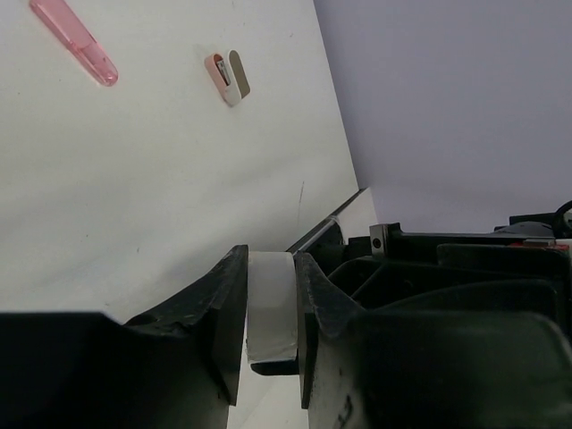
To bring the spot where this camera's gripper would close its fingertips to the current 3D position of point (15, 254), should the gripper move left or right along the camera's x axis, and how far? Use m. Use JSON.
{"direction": "left", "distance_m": 0.205}

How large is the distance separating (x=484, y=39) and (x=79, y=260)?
0.700 m

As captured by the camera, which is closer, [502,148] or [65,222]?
[65,222]

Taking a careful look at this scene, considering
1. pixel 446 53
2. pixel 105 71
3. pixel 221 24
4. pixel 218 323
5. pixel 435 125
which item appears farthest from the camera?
pixel 435 125

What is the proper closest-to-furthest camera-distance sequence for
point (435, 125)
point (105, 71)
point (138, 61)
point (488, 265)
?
point (488, 265) → point (105, 71) → point (138, 61) → point (435, 125)

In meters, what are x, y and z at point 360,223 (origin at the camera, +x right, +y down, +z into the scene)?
(0.164, 0.014, 0.773)

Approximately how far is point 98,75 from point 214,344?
1.115 ft

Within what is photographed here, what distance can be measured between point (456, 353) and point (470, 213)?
2.577 ft

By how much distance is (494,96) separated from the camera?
24.72 inches

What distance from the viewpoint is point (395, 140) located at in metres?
0.750

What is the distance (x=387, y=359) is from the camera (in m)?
0.032

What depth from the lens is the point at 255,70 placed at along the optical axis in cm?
53.0

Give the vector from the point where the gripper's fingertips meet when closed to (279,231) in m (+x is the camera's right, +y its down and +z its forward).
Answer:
(-0.004, 0.005, 0.398)

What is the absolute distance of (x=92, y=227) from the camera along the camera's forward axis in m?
0.320

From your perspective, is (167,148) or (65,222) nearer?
(65,222)

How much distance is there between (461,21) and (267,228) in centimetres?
50.2

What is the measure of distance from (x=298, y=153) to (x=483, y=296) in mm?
499

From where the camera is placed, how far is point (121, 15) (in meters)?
0.361

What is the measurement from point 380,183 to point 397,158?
2.78 inches

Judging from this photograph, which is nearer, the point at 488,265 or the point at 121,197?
the point at 488,265

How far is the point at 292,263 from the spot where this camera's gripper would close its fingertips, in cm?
1.4

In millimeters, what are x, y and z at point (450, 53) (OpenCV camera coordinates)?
(301, -303, 639)

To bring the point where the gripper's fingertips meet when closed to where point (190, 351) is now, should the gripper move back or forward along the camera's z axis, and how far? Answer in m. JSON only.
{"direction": "back", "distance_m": 0.087}

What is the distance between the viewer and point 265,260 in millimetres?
138

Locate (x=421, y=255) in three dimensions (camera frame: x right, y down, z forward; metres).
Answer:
(0.073, 0.020, 0.188)

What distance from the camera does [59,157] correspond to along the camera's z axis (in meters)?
0.302

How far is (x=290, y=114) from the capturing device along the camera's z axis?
599mm
